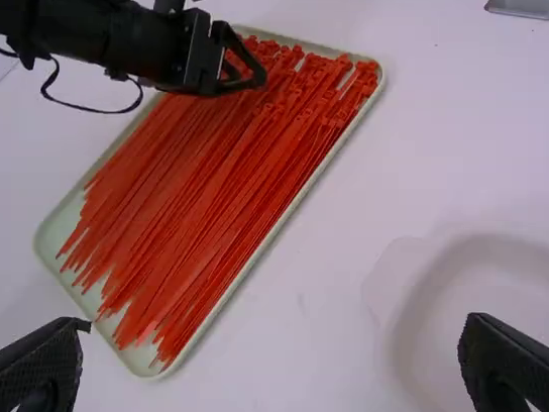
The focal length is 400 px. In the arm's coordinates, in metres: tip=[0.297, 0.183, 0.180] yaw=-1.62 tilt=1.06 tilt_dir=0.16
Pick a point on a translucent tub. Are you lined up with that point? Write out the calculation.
Translucent tub: at (491, 289)
Where the gripper would land, going straight down: (385, 406)
Gap right in the image: about 0.085 m
Gap up in the image: about 0.069 m
Image right, in the arm's axes = (cos(yaw), sin(yaw)) = (cos(-1.62), sin(-1.62)) = (-0.049, -0.999)
Image up, in the arm's axes = (-sin(yaw), cos(yaw)) = (0.999, -0.049)
Move = gap right * image right + gap up * image up = 0.085 * (-0.049, -0.999) + 0.069 * (0.999, -0.049) = (0.065, -0.088) m
New position = tip + move = (0.297, 0.183) + (0.065, -0.088) = (0.362, 0.095) m
Distance to move = sqrt(0.065^2 + (-0.088)^2) = 0.109 m
Lined up (within 0.02 m)? 0.109 >= 0.02, so no
